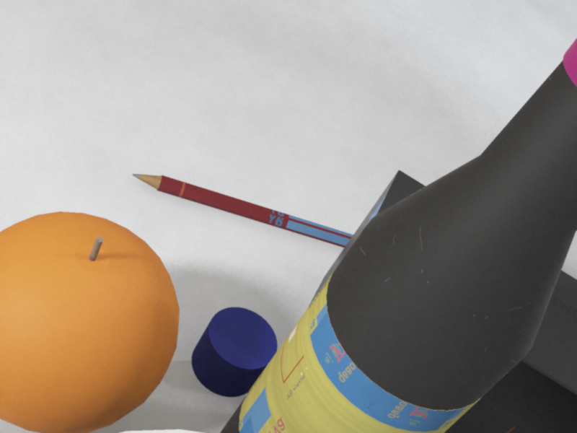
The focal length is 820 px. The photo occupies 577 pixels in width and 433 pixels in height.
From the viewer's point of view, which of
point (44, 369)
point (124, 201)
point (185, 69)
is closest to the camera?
point (44, 369)

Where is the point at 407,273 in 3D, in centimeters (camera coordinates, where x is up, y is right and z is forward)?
(-1.5, 3.2, 22.2)

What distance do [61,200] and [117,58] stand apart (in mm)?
123

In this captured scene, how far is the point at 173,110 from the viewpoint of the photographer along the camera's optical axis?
18.47 inches

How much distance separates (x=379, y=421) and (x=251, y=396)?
0.214 feet

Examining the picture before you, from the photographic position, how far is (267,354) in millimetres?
348

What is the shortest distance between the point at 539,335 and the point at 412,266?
13.7 centimetres

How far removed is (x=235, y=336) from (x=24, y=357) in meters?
0.106

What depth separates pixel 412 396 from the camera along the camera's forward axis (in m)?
0.235

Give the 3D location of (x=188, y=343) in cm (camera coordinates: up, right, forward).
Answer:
(-5.6, -4.4, 36.5)

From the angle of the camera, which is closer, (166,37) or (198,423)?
(198,423)

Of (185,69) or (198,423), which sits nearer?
(198,423)

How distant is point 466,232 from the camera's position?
0.213 m

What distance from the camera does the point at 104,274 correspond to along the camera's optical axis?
0.276m

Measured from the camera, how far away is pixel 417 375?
0.752ft

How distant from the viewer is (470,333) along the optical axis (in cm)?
21.9

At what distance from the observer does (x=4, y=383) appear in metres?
0.267
